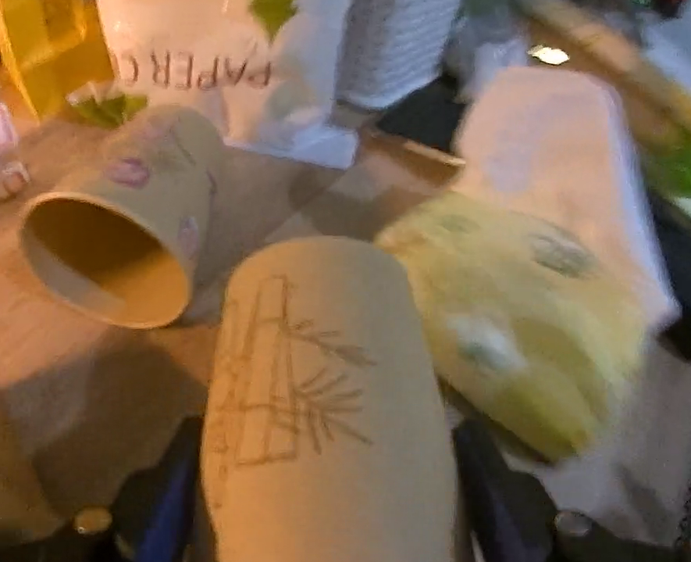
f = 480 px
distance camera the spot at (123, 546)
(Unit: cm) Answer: 6.5 centimeters.
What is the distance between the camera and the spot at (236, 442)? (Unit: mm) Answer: 86 millimeters.
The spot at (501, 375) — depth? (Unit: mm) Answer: 175 millimeters.
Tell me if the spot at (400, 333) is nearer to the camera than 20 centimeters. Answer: Yes.
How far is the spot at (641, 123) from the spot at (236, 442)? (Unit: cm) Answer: 34.4 centimeters.
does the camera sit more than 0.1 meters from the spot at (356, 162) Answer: Yes.
